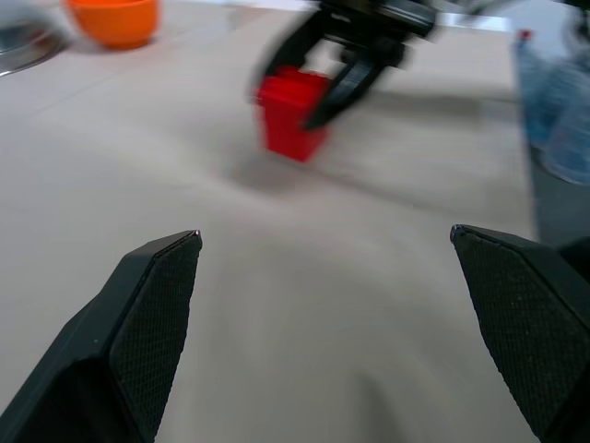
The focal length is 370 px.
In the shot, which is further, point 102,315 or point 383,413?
point 383,413

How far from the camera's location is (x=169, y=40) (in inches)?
17.85

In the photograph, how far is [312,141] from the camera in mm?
222

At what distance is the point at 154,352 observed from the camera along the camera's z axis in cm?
7.0

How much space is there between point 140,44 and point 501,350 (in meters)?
0.486

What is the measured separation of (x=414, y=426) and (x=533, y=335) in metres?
0.082

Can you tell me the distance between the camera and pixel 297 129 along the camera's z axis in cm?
20.7

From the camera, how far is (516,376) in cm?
7.3

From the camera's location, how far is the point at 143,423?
0.212ft

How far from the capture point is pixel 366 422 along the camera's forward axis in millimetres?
133

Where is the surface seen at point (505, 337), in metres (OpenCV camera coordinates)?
(0.045, 0.024, 0.077)

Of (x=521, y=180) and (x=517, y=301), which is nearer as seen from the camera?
(x=517, y=301)

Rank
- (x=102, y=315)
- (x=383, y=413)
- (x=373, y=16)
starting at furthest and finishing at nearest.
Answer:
1. (x=373, y=16)
2. (x=383, y=413)
3. (x=102, y=315)

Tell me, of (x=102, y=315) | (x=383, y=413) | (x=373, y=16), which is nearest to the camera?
(x=102, y=315)

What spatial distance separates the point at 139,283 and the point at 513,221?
0.218m

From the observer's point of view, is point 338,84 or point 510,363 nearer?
point 510,363

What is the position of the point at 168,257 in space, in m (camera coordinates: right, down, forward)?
(-0.027, 0.007, 0.078)

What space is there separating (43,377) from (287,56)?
8.48 inches

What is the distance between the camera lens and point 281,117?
0.680ft

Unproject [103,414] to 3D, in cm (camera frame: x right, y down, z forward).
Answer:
(-3.2, 3.2, 5.9)

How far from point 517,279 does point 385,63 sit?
168mm

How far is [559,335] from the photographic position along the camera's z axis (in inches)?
2.43

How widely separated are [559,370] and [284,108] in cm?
17.4
